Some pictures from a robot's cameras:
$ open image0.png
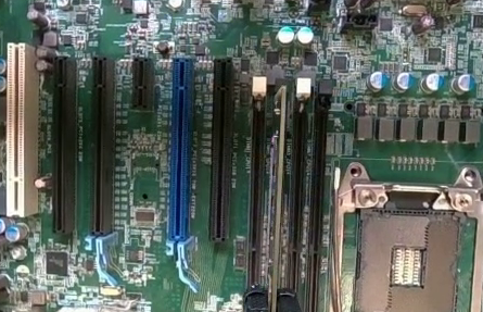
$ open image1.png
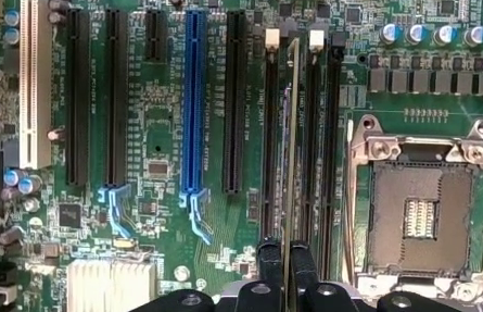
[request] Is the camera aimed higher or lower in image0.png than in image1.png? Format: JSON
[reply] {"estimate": "higher"}
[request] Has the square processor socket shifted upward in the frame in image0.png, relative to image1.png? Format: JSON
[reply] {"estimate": "no"}
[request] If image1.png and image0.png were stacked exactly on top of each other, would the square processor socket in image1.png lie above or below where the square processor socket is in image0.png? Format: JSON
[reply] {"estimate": "above"}
